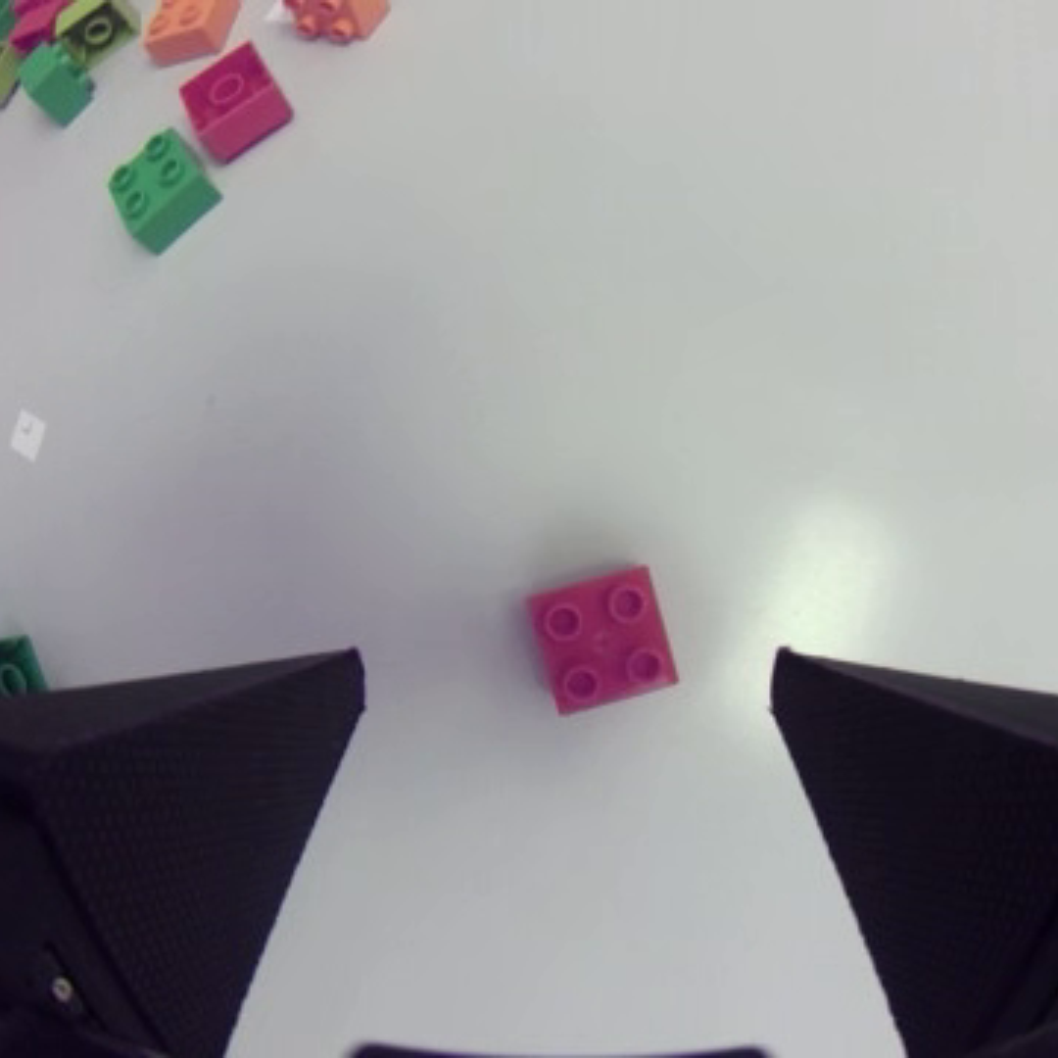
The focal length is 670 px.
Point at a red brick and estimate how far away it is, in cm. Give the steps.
Pixel: (603, 639)
Endpoints: (539, 657), (661, 622)
Size in the image = √((661 − 539)² + (657 − 622)²) = 127 px
True size ≈ 3.1 cm
Depth = focal length × true size / size in the image = 670 × 3.1 / 127 = 16.4 cm
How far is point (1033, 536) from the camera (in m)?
0.183
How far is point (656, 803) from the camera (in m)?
0.178
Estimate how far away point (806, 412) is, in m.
0.186
